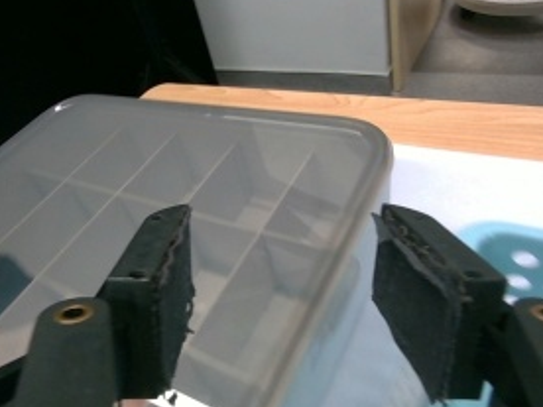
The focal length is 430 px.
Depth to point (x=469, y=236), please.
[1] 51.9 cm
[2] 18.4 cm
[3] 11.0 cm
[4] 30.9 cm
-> 2
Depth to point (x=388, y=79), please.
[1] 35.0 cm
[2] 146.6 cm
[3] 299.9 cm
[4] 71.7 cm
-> 2
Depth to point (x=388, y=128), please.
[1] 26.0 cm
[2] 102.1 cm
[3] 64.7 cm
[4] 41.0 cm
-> 4
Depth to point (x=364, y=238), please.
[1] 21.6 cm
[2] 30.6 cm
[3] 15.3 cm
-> 1
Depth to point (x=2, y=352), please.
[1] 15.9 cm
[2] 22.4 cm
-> 2
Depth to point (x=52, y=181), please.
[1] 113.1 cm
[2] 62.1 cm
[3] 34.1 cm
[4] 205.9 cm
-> 3
